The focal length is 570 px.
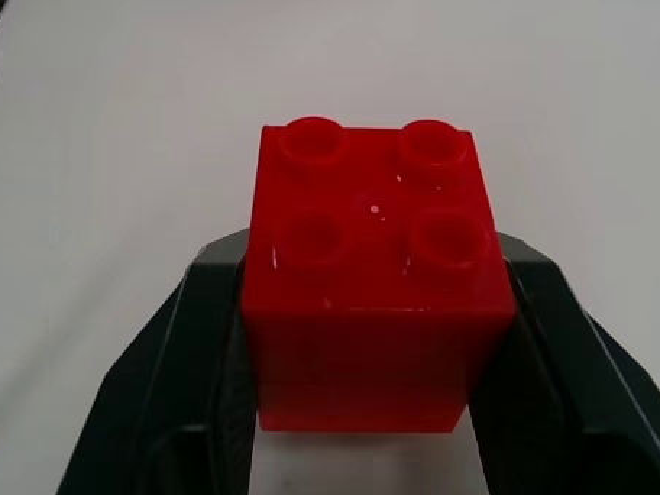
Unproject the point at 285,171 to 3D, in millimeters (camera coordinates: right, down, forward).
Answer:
(-6, -11, 78)

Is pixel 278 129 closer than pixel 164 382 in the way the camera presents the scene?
No

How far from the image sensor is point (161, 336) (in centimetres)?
6.5

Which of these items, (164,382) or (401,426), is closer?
(164,382)

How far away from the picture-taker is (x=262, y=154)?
8.0 cm

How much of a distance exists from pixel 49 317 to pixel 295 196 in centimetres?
7.2

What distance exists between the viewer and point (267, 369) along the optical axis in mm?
76

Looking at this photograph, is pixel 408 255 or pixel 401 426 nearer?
pixel 408 255

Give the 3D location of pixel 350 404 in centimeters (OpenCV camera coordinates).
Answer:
(0.3, 2.2, 8.3)

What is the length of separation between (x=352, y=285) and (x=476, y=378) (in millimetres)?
24

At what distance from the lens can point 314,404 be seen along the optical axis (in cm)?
8.3

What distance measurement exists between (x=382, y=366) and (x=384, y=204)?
0.068 ft

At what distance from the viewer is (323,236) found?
2.70 inches

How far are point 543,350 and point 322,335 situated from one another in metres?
0.025

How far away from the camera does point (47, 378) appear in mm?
112

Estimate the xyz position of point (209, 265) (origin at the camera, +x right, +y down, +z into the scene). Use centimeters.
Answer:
(-1.6, 0.2, 7.4)

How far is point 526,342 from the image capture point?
6.6 centimetres

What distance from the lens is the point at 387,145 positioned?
0.082 meters

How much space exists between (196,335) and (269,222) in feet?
0.058

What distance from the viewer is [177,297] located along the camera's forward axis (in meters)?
0.070
